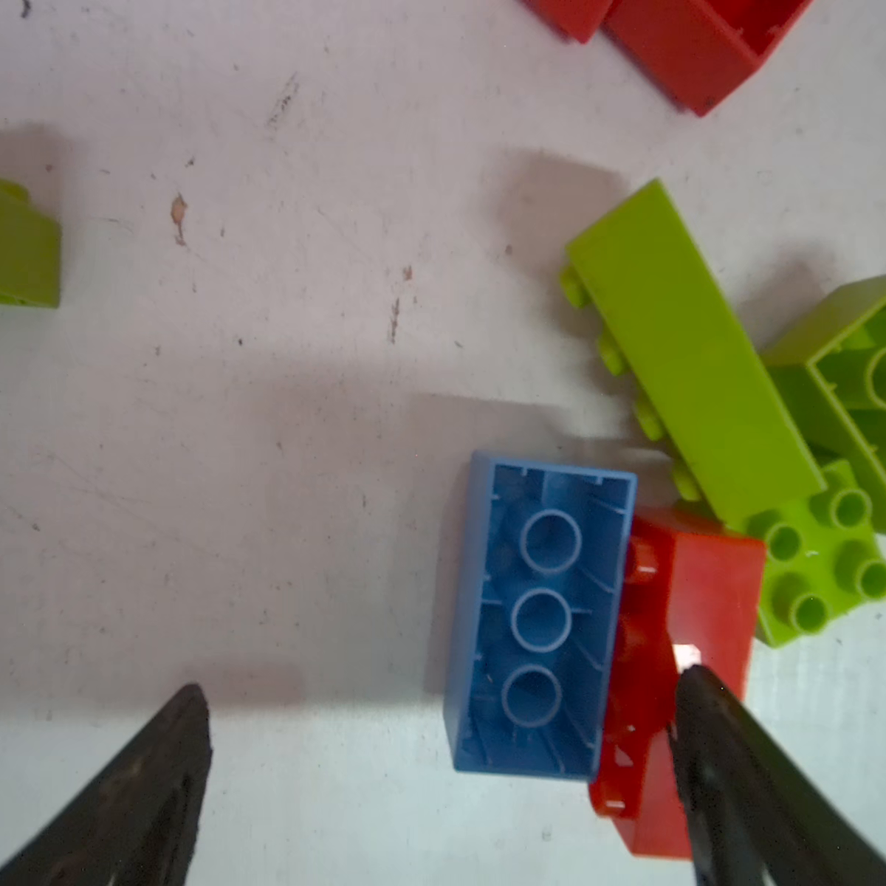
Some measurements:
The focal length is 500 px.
<question>If the robot visits the red lego at (x=692, y=567) first and then the blue lego at (x=549, y=514), which way does it travel between them, left or right?
a: left b: right</question>
<answer>a: left</answer>
<question>Once the image is turned upside down by a half-turn rotation, is the blue lego at (x=549, y=514) on the left or right of the red lego at (x=692, y=567)?
a: right b: left</question>
<answer>a: right</answer>
<question>Sweeping your gaze up the frame from its lower edge, which would you notice first, the green brick at (x=672, y=337) or the red lego at (x=692, y=567)?
a: the green brick b: the red lego</question>
<answer>b: the red lego</answer>
